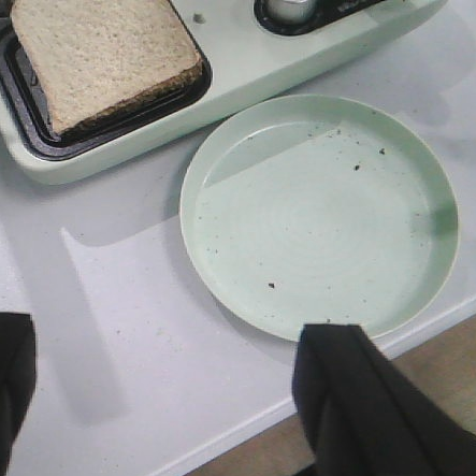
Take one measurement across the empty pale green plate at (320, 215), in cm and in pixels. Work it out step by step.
Actual span ~ 18.3 cm
Opposite edges: (181, 222), (457, 211)
Span in the image = sqrt((457 - 181)**2 + (222 - 211)**2) = 276 px
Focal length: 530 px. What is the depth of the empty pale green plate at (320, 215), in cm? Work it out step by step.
Distance = focal length * actual span / span in the image = 530 * 18.3 / 276 = 35.1 cm
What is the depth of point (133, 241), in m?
0.380
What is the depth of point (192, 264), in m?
0.346
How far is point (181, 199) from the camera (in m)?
0.364
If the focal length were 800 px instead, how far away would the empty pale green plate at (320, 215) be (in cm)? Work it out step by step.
Distance = focal length * actual span / span in the image = 800 * 18.3 / 276 = 53.0 cm
